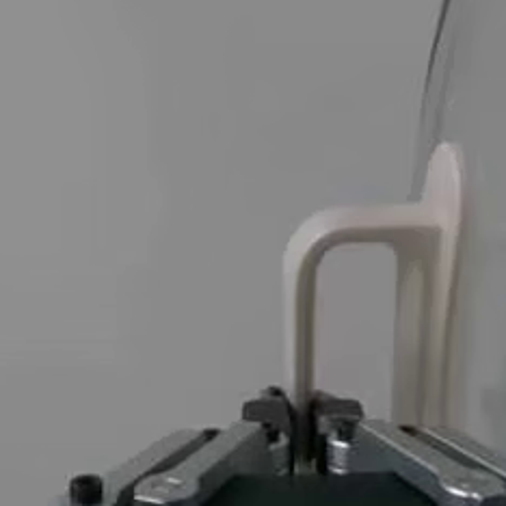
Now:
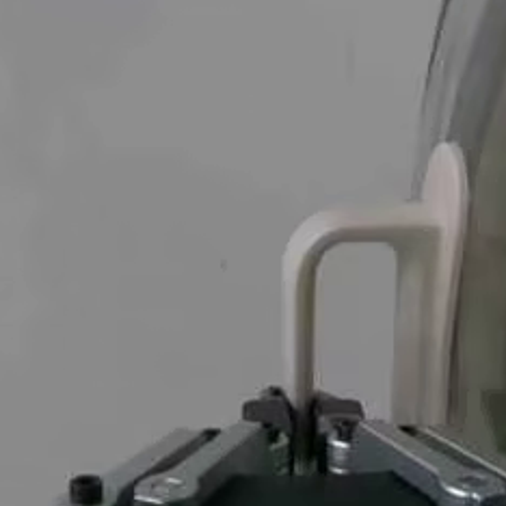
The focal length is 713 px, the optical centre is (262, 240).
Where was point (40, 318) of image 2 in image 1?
[149, 150]
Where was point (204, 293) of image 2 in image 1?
[316, 128]
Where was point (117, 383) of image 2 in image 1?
[222, 221]
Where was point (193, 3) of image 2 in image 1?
out of view
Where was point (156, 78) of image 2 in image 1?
out of view
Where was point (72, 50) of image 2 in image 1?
out of view
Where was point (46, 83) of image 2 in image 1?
out of view
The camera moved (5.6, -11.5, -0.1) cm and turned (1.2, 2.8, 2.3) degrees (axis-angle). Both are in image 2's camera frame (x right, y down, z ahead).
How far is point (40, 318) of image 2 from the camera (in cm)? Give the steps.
Same point in image 1: (149, 150)
Lens distortion: small
Corrected for the turn = (149, 150) rotated by (-1.2, -2.8, -2.3) degrees = (110, 170)
Disparity in y = 170 - 318 = -148 px
Pixels from centre = 170 - 240 = -70 px
Depth = (focal length · move down - pixels from centre · move ahead) / disparity = (713 · (-11.5) - (-70) · (-0.1)) / (-148) = (-8199.5 - 7) / (-148) = -8206.5 / (-148) = 55.4 cm
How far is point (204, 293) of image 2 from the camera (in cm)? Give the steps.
Same point in image 1: (316, 128)
Lens distortion: small
Corrected for the turn = (316, 128) rotated by (-1.2, -2.8, -2.3) degrees = (277, 142)
Disparity in y = 142 - 293 = -151 px
Pixels from centre = 142 - 240 = -98 px
Depth = (focal length · move down - pixels from centre · move ahead) / disparity = (713 · (-11.5) - (-98) · (-0.1)) / (-151) = (-8199.5 - 9.8) / (-151) = -8209.3 / (-151) = 54.4 cm
